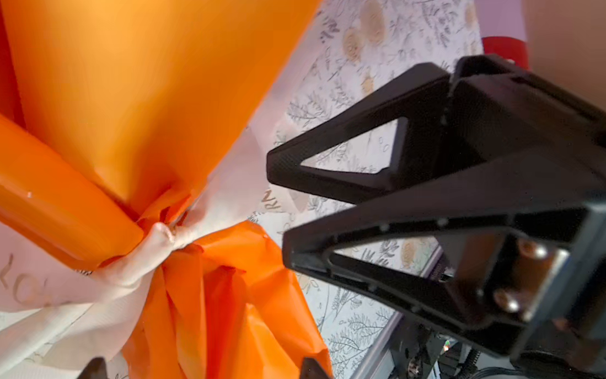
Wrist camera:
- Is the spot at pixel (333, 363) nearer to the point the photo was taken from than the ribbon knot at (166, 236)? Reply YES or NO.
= NO
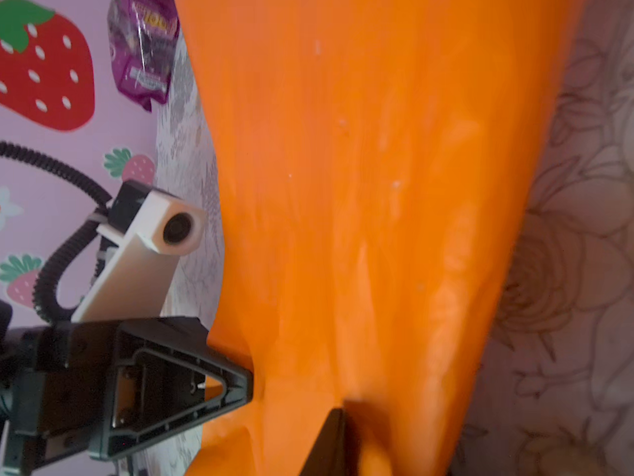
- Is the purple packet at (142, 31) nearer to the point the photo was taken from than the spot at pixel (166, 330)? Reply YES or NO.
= NO
